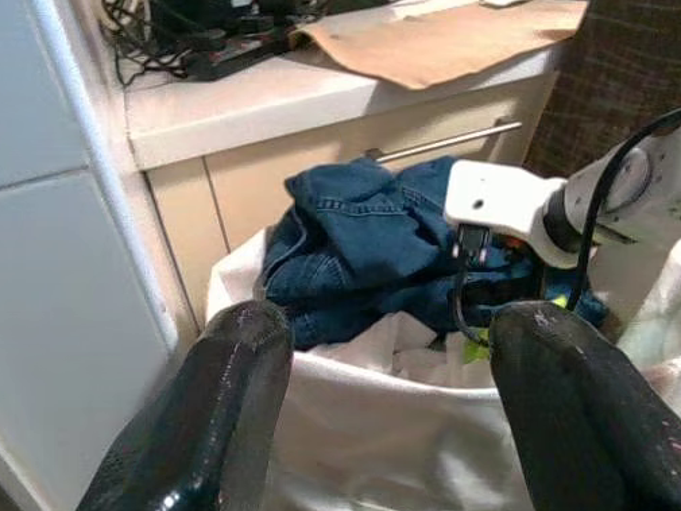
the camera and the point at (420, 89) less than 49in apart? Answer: Yes.
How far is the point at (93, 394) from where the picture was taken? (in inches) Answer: It's about 14.6in away.
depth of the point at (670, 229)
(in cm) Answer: 31.3cm, roughly.
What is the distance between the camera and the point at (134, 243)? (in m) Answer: Roughly 0.333m.
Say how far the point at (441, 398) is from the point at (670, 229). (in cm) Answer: Around 16.5cm, point to point.
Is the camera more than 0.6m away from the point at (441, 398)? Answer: No.
